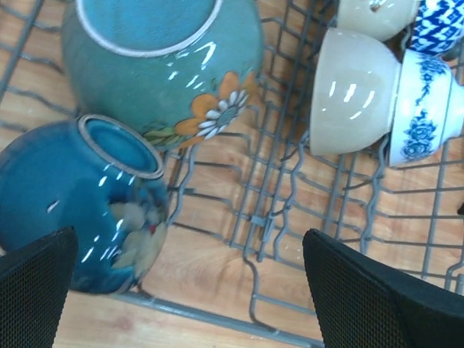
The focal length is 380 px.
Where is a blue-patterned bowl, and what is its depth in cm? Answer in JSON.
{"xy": [431, 97], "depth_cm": 33.6}
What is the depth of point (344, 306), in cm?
10.8
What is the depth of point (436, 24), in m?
0.368
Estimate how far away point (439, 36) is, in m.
0.375
